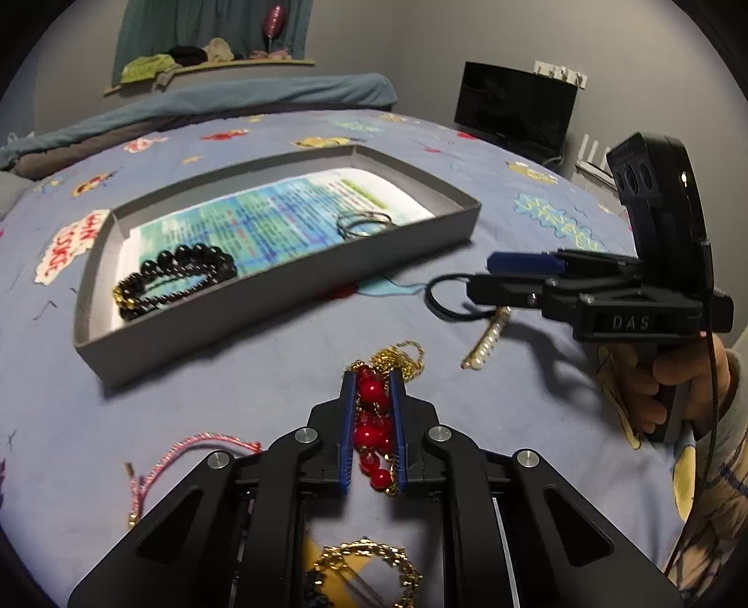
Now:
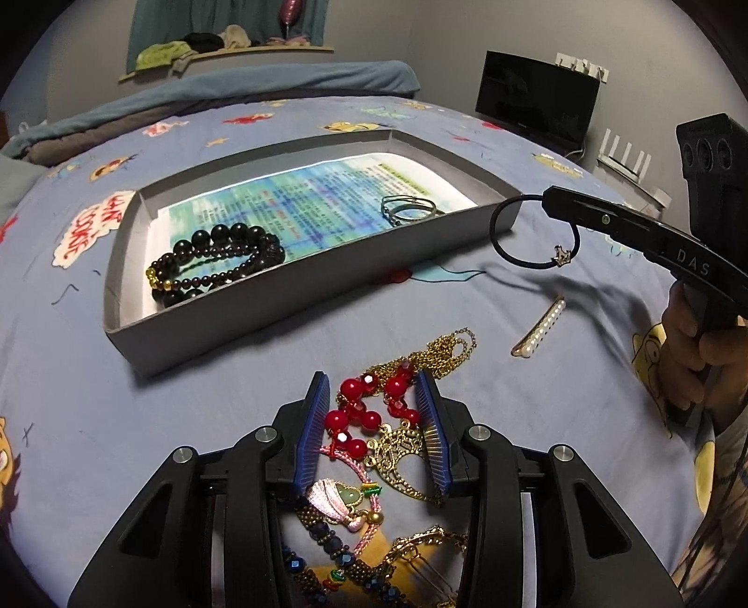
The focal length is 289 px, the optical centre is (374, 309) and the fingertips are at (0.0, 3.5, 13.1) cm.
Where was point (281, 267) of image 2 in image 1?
[232, 285]
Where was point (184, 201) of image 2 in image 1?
[155, 221]
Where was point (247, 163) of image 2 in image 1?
[215, 183]
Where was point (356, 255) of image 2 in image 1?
[305, 270]
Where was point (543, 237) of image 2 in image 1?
[504, 246]
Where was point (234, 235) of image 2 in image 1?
[195, 255]
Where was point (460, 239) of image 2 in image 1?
[412, 252]
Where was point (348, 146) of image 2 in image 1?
[312, 163]
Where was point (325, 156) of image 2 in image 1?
[289, 174]
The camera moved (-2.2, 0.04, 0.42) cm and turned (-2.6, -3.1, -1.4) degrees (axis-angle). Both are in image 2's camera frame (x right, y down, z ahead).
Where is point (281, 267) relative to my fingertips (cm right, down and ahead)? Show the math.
Same point in image 1: (232, 285)
Lens distortion: too large to triangulate
Estimated depth ≈ 11.7 cm
Right of the camera ≈ -3.9 cm
Down from the camera ≈ -1.8 cm
Offset = (right, down, depth) − fingertips = (-3.9, -1.8, 11.7) − (0.0, 3.5, 13.1) = (-3.9, -5.3, -1.4) cm
If I closed now, would that point be between the fingertips? no
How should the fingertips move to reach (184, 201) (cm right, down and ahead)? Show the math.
Same point in image 1: (155, 221)
Lens distortion: too large to triangulate
Estimated depth ≈ 21.7 cm
Right of the camera ≈ -18.0 cm
Down from the camera ≈ -10.3 cm
Offset = (right, down, depth) − fingertips = (-18.0, -10.3, 21.7) − (0.0, 3.5, 13.1) = (-18.0, -13.8, 8.6) cm
If I closed now, would that point be between the fingertips? no
